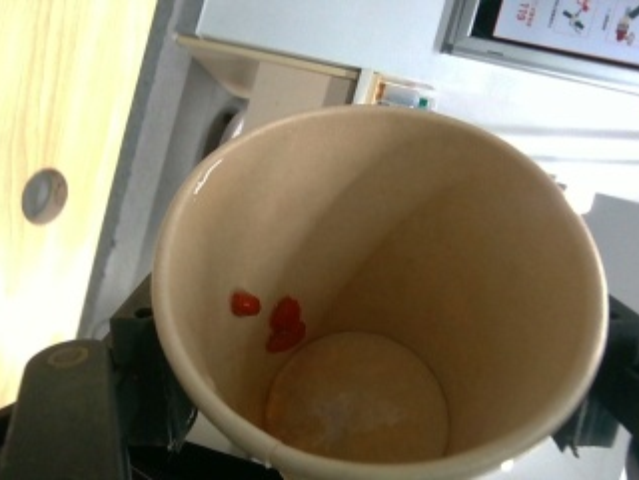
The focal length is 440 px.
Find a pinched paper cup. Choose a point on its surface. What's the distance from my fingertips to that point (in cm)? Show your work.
Where the fingertips would meet: at (348, 265), depth: about 11.2 cm
Pinched paper cup: at (382, 291), depth: about 14.3 cm
Ahead = object depth - fingertip depth = 14.3 - 11.2 = 3.1 cm
Right of the fingertips: about 1.4 cm
Down from the fingertips: about 1.0 cm
Distance = sqrt(ahead^2 + right^2 + down^2) = sqrt(3.1^2 + 1.4^2 + 1.0^2) = 3.5 cm
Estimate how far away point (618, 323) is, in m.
0.069
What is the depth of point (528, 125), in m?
1.501
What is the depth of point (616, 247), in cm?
168.2
